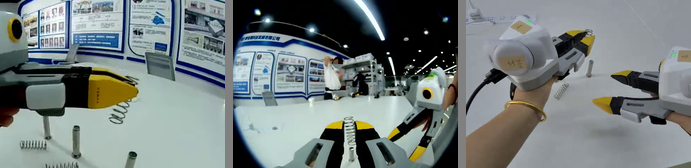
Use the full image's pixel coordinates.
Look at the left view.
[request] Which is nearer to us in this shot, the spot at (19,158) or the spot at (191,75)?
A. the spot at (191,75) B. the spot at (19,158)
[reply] B
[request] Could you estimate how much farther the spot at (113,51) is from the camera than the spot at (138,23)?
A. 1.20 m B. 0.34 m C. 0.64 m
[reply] B
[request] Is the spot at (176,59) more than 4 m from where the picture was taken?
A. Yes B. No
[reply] B
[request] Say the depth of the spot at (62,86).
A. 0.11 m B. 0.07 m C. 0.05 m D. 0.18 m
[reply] A
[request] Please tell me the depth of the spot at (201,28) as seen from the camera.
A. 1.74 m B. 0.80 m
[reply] A
